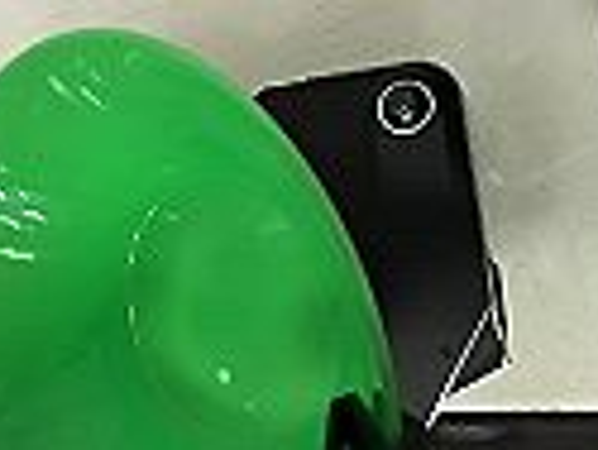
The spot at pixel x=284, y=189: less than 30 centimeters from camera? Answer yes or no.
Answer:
Yes
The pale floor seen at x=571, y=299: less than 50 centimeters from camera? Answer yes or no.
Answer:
No
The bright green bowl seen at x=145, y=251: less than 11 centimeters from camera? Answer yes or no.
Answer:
No
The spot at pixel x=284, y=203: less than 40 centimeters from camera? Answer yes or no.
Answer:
Yes
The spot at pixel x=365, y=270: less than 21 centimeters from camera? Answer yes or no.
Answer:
No
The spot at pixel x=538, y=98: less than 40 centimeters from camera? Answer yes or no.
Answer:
No
